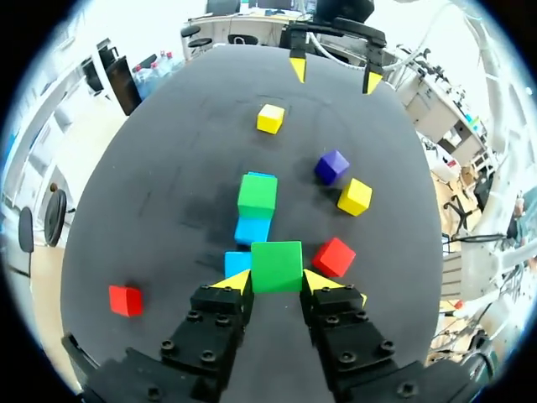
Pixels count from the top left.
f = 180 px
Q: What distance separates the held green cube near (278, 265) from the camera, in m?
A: It's roughly 0.099m from the lens.
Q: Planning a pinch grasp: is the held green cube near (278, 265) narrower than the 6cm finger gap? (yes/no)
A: yes
